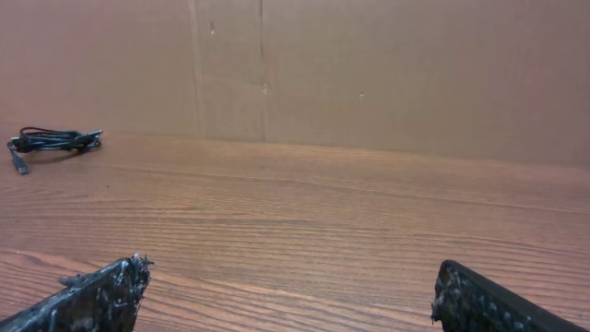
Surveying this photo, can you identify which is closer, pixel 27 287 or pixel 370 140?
pixel 27 287

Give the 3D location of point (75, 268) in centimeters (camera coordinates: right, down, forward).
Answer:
(-23.9, 11.5, 32.6)

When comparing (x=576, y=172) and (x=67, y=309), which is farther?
(x=576, y=172)

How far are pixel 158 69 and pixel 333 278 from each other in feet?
1.795

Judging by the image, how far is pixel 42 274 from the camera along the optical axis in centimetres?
31.9

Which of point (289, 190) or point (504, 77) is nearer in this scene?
point (289, 190)

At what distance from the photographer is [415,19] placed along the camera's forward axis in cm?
49.9

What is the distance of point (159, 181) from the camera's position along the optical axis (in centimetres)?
49.6

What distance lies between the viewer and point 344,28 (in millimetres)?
525

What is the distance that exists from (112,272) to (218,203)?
36.4cm

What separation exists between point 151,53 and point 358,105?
43.2cm

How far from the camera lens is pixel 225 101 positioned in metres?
0.622

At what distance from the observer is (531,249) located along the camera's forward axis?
350 millimetres

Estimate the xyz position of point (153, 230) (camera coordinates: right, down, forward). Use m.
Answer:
(-0.179, 0.084, 0.384)

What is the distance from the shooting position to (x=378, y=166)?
0.540 metres

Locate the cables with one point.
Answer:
(51,141)

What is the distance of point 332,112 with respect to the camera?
59.0cm

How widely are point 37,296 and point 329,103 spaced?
1.649 feet
